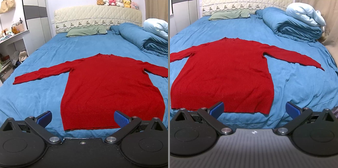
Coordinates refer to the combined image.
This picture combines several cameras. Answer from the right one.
30 inches — is the spot at pixel 196,9 closer than that to the camera? (yes/no)
No.
Find the distance between the spot at pixel 219,53 and the camera. Give it in inches.
Seen from the camera, the spot at pixel 219,53 lies at a depth of 19.8 inches.
If I'm looking through this camera, how far away is the spot at pixel 273,90? Give it in inches.
Relative to the camera, the spot at pixel 273,90 sits at a depth of 14.3 inches.
Estimate the distance that separates the spot at pixel 300,98 and the spot at pixel 267,15. Give it in inches.
In the real scene, the spot at pixel 300,98 and the spot at pixel 267,15 are separated by 40.5 inches, point to point.
How far is the spot at pixel 303,52 from me, looking through this camera? Give it in inches.
The z-distance from the camera to the spot at pixel 303,52 is 25.3 inches.
How far off is the spot at pixel 267,15 from whoever took this picture? Give it in inches.
The camera is separated from the spot at pixel 267,15 by 36.4 inches.
